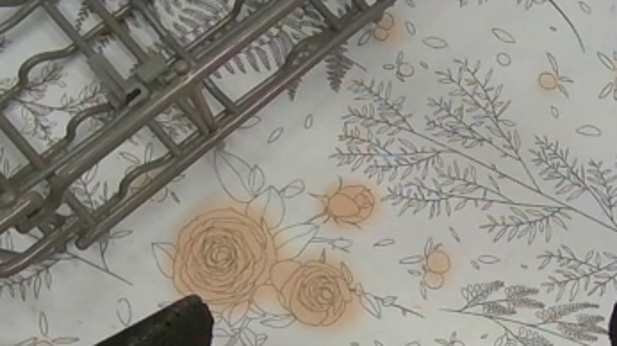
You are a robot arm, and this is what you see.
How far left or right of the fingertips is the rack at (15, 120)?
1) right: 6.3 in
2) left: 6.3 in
2
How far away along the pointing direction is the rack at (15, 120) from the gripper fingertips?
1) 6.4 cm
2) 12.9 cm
2
